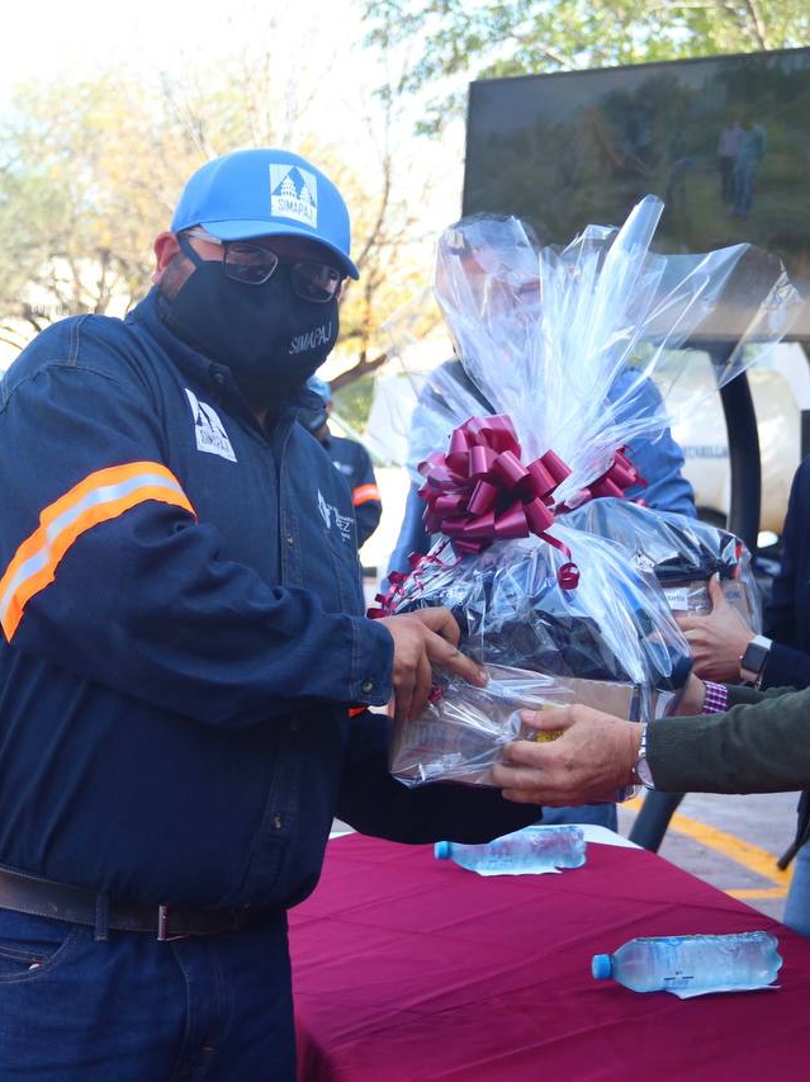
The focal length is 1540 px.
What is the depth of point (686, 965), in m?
2.619
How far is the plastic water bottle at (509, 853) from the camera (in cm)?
345.7
